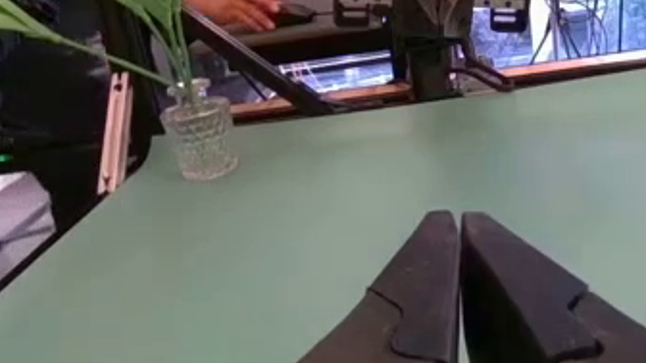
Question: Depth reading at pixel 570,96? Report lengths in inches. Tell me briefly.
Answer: The distance between the lens and pixel 570,96 is 27.0 inches.

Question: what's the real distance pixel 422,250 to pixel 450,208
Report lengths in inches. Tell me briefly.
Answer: The distance from pixel 422,250 to pixel 450,208 is 17.5 inches.

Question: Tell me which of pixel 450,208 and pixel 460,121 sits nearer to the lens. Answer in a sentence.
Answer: Of pixel 450,208 and pixel 460,121, the shallower in depth is pixel 450,208.

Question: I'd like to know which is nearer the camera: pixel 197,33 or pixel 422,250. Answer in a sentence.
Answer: Checking pixel 197,33 against pixel 422,250, the one with less depth is pixel 422,250.

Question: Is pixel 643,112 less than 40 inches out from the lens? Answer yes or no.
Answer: Yes

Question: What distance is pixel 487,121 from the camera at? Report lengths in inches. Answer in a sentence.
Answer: As far as I can tell, pixel 487,121 is 26.7 inches from the camera.

